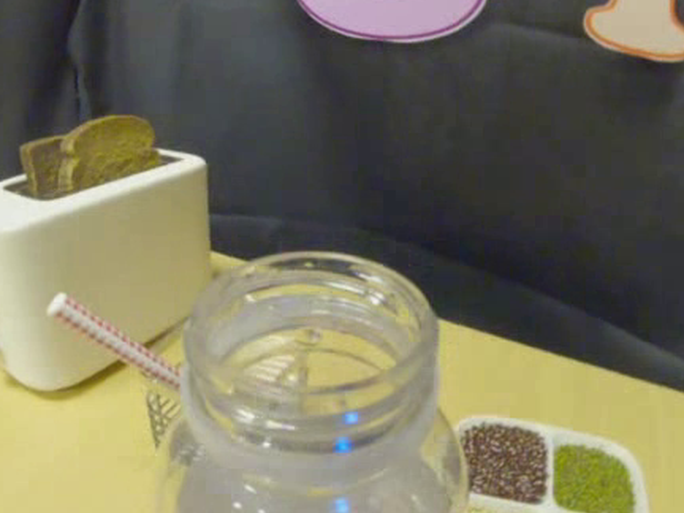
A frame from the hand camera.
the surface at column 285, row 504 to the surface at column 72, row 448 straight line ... 0.31 m
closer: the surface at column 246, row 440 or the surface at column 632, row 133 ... the surface at column 246, row 440
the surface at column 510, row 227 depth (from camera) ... 0.59 m
